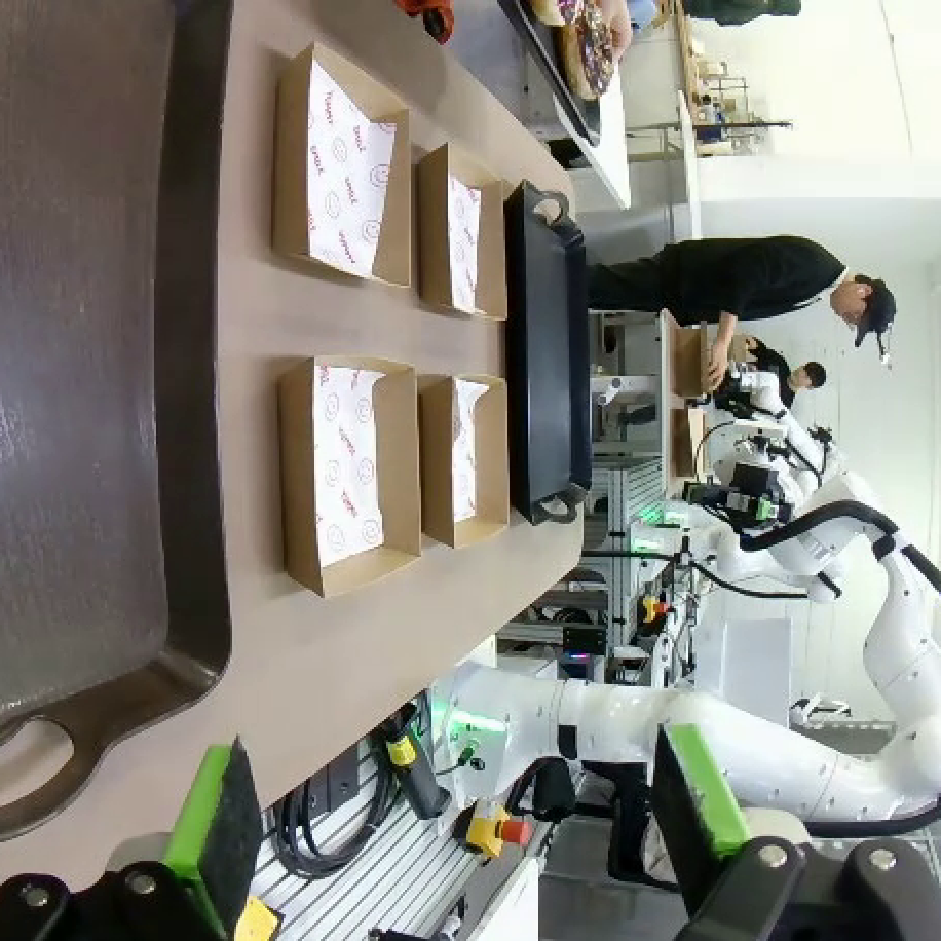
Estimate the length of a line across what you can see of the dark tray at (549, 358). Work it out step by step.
Actual size: about 41.8 cm
Edge pixels: (543, 193), (552, 520)
Apparent size = sqrt((552 - 543)^2 + (520 - 193)^2) = 327 px
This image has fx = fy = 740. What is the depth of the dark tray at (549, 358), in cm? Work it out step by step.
Depth = focal length * actual size / apparent size = 740 * 41.8 / 327 = 94.6 cm
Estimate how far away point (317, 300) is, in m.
0.462
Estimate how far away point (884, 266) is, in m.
3.560
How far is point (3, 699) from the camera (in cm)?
24.9
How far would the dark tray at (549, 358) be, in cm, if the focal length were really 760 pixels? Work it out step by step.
Depth = focal length * actual size / apparent size = 760 * 41.8 / 327 = 97.1 cm
